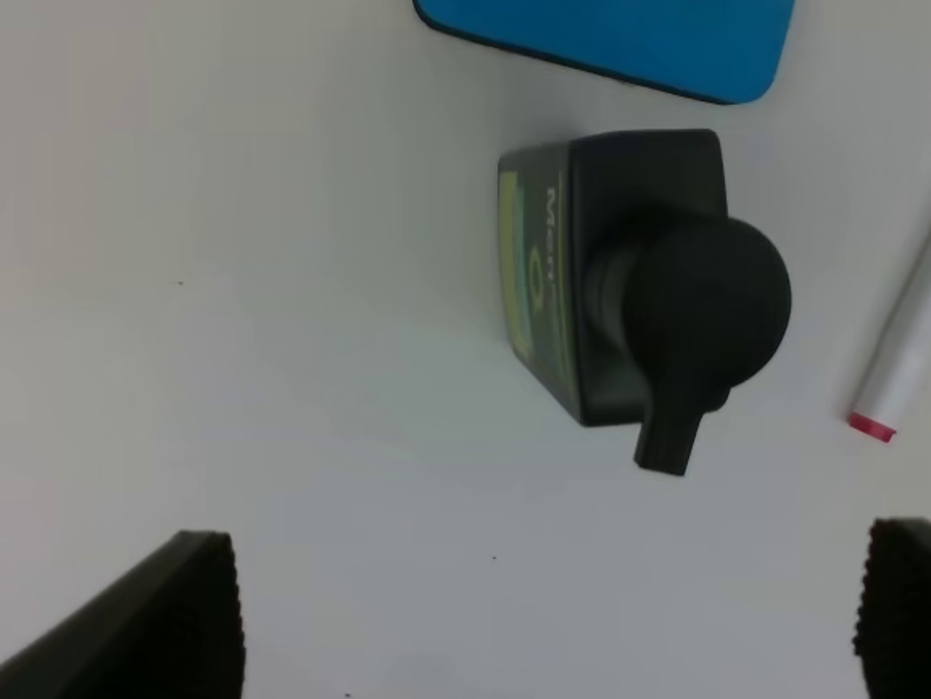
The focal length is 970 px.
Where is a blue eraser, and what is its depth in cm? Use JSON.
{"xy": [678, 10], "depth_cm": 28.9}
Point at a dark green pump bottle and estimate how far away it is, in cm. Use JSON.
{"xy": [649, 300], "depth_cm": 17.4}
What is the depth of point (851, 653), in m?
0.353
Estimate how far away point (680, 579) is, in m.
0.335
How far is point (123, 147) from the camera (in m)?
0.280
